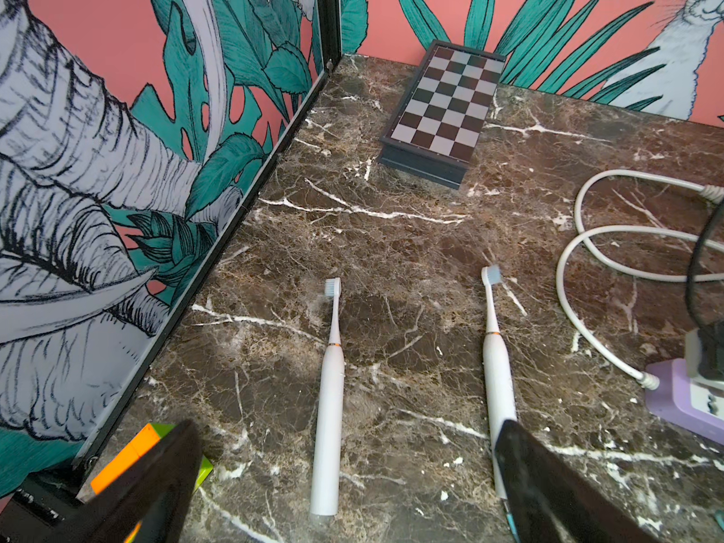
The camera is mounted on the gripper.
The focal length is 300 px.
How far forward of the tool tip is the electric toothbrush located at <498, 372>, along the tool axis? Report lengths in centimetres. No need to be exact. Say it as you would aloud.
sixteen centimetres

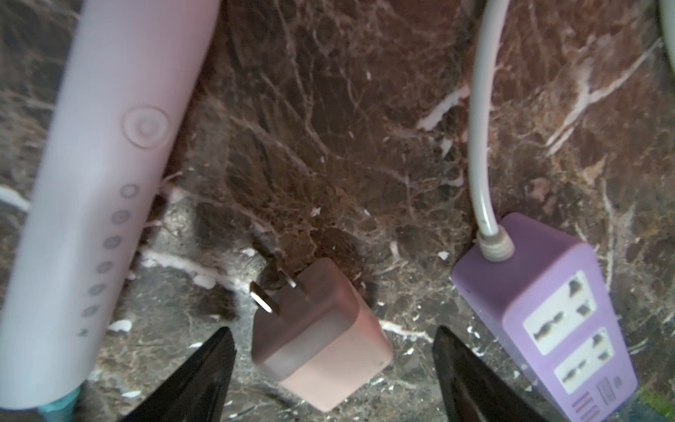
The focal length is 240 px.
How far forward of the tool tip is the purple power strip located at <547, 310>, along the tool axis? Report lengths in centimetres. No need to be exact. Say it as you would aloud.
one centimetre

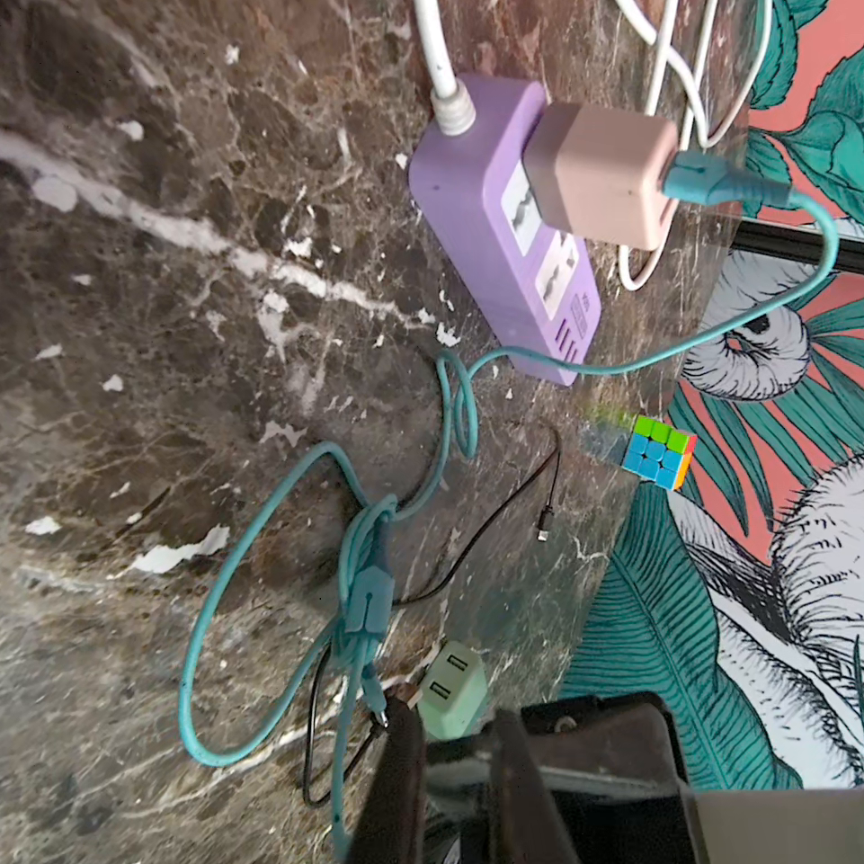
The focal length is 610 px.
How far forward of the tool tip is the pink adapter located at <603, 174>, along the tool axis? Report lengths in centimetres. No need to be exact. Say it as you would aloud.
fourteen centimetres

